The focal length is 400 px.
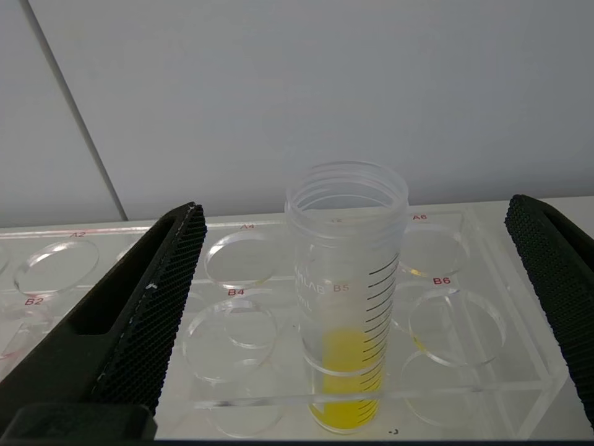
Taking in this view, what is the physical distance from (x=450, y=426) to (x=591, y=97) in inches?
9.25

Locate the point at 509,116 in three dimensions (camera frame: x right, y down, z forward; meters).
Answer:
(0.144, -0.072, 0.264)

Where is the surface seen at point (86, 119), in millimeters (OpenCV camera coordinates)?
(-135, -66, 268)

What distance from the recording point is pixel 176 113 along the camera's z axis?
26.4 centimetres

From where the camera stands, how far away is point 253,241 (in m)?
0.194

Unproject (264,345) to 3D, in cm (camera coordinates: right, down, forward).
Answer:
(-1.5, 5.8, 19.0)

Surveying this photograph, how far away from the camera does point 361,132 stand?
0.272m

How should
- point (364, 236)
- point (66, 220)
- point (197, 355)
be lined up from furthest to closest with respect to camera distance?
point (66, 220) → point (197, 355) → point (364, 236)

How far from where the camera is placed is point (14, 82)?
0.832 ft

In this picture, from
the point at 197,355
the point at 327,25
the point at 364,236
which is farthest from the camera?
the point at 327,25

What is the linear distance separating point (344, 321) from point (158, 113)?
211mm

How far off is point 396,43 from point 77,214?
0.260 meters

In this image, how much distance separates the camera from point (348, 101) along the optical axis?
0.258m

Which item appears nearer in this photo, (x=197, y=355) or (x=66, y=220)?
(x=197, y=355)

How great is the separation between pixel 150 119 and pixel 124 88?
0.024 metres

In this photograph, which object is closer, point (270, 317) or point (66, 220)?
point (270, 317)

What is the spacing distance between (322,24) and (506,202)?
0.179 meters

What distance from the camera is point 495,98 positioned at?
0.840ft

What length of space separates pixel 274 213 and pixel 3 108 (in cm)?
18.5

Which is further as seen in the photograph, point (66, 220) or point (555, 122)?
point (66, 220)

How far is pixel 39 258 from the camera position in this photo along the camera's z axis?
191mm

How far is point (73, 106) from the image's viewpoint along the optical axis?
26.3 cm

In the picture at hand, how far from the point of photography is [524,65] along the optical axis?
0.243 meters
